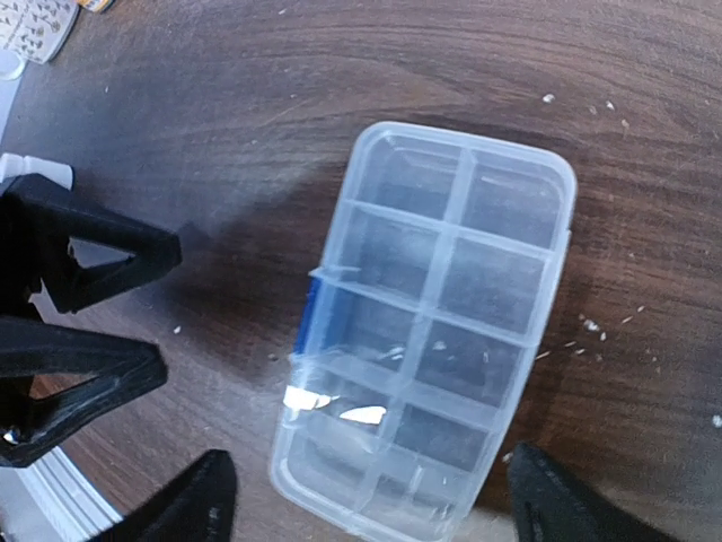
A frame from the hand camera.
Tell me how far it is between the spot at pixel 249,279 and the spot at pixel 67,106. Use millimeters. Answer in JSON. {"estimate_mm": 280}
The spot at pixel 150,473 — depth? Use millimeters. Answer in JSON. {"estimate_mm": 172}
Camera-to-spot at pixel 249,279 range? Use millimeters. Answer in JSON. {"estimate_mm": 149}
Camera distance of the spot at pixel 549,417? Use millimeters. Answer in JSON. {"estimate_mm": 105}
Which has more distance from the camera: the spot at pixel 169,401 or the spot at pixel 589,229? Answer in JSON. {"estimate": "spot at pixel 169,401"}
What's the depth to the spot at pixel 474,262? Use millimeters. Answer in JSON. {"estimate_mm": 117}
